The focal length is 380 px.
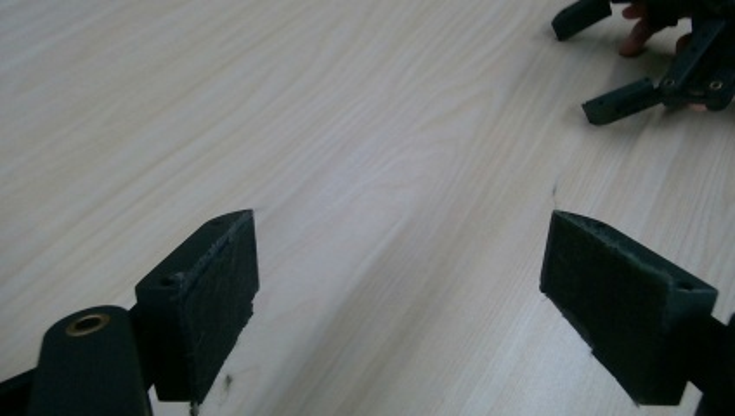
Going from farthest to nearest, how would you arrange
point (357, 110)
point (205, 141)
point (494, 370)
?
point (357, 110) → point (205, 141) → point (494, 370)

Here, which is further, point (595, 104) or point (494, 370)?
point (595, 104)

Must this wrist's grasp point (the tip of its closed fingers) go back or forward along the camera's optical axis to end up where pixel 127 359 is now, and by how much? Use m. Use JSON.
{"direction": "back", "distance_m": 0.060}

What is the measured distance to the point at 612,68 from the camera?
11.87 inches

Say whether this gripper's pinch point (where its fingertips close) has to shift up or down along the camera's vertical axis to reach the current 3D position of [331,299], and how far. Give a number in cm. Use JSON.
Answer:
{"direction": "down", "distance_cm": 4.2}

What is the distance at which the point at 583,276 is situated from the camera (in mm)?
80

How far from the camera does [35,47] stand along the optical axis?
0.274 m

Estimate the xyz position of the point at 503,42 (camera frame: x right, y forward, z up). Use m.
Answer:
(0.114, 0.309, 0.136)

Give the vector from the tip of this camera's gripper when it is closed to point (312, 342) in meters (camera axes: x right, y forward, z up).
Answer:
(-0.037, 0.076, -0.061)

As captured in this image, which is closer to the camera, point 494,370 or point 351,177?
point 494,370

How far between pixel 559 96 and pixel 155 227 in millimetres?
292

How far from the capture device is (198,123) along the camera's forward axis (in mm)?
249

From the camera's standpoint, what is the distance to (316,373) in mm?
181

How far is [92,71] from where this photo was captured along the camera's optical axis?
26.6 centimetres

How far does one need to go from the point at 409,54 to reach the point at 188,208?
0.199m

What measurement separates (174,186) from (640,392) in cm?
23.3

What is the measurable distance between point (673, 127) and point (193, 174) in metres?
0.338

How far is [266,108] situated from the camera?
259 millimetres

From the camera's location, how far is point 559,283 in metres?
0.088

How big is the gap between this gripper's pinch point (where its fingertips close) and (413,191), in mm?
124

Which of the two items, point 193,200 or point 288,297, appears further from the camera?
point 193,200

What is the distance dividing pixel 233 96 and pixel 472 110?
170 mm

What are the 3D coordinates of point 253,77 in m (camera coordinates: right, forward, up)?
(-0.081, 0.273, 0.095)

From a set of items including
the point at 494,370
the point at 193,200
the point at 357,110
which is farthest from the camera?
the point at 357,110

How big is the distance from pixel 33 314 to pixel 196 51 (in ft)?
0.657

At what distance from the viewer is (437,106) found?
27.0 cm

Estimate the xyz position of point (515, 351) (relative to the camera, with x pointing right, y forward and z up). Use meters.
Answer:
(0.077, 0.192, -0.074)
